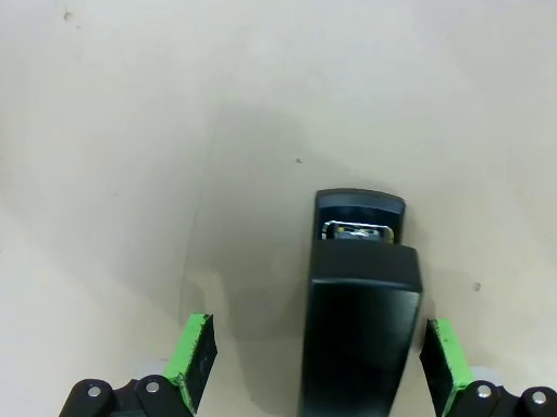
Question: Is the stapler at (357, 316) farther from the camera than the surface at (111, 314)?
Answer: no

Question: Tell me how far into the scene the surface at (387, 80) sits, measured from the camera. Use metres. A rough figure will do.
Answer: 0.13 m

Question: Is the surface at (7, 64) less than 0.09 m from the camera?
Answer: no

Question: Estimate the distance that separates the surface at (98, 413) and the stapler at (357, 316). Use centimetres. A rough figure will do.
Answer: 7 cm

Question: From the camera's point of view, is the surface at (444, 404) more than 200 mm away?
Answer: no

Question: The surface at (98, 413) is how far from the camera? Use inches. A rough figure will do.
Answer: 3 in

